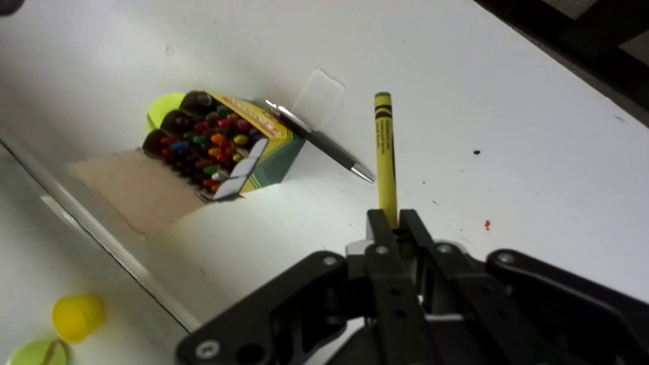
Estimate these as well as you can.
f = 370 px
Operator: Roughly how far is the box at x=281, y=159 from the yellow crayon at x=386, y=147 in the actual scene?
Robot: about 18.9 cm
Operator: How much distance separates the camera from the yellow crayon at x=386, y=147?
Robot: about 17.5 cm
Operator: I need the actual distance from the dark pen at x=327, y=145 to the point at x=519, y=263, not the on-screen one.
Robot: about 25.9 cm
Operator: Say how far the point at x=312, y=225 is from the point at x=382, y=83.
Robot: about 15.8 cm
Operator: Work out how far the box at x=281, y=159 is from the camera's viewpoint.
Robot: about 35.0 cm
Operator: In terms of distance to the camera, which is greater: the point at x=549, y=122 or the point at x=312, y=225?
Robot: the point at x=312, y=225
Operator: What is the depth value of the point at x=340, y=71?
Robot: about 35.7 cm
